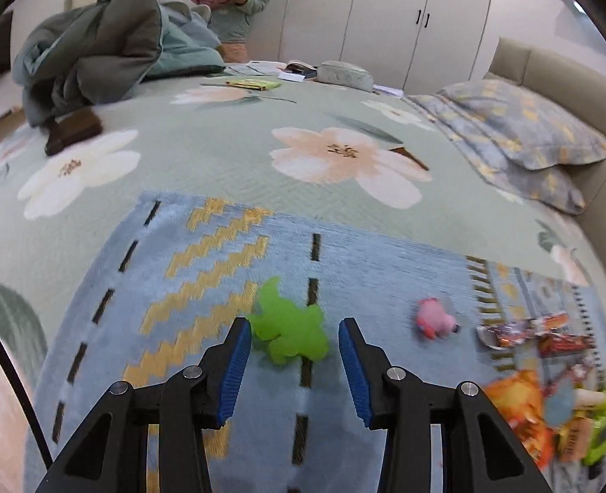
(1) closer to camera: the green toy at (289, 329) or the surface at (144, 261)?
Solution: The green toy at (289, 329).
